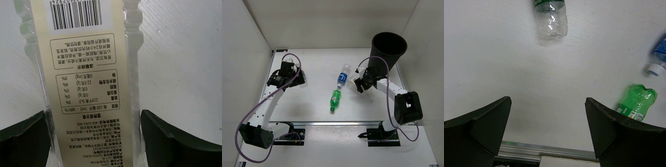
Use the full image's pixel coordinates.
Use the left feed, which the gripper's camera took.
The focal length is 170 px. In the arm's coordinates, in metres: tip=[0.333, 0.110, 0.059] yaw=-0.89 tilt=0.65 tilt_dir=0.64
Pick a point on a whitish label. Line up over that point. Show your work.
Whitish label: at (84, 75)
Going straight down, the gripper lands at: (98, 113)
Gap right in the picture: about -0.008 m
Gap up in the picture: about 0.038 m
Picture right, in the arm's axes = (cos(yaw), sin(yaw)) = (cos(-0.89), sin(-0.89)) = (0.629, -0.777)
Picture up, in the arm's axes = (-sin(yaw), cos(yaw)) = (0.777, 0.629)
Move = gap right * picture right + gap up * picture up = -0.008 * (0.629, -0.777) + 0.038 * (0.777, 0.629) = (0.024, 0.030) m
New position = tip + move = (0.333, 0.110) + (0.024, 0.030) = (0.357, 0.140) m
Distance to move = sqrt(0.024^2 + 0.030^2) = 0.038 m
Lined up already (within 0.02 m)? 0.038 >= 0.02, so no
